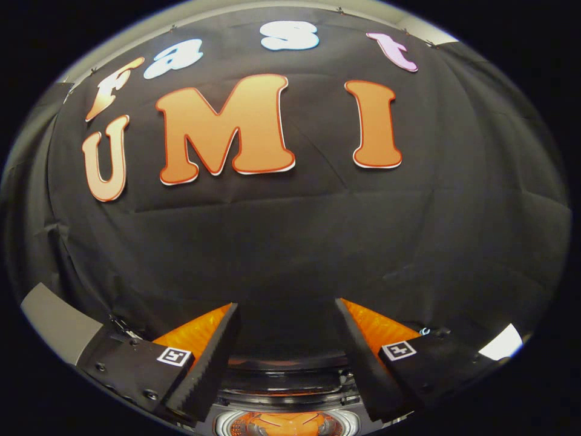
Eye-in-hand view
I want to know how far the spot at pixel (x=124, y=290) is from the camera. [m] Roughly 0.598 meters
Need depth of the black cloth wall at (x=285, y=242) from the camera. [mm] Roughly 542 millimeters
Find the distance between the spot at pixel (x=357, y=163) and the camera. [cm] Roughly 48.5 centimeters
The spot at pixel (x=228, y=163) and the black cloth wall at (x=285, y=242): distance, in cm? Roughly 28.5 centimeters
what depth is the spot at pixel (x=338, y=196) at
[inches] Roughly 20.1 inches
